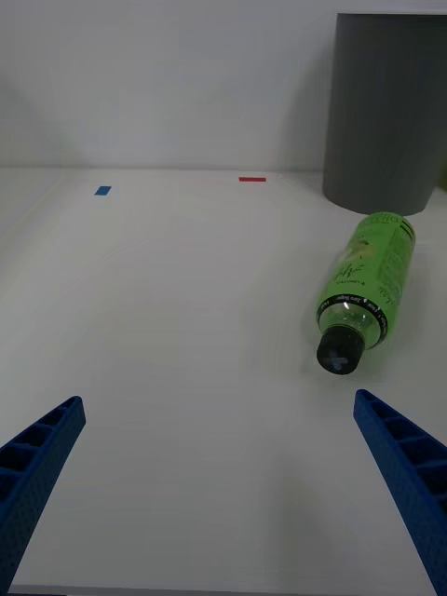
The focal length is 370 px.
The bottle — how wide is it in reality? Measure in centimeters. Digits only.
5.8
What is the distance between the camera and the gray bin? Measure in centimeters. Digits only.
43.4
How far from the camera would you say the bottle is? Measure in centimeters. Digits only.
29.2
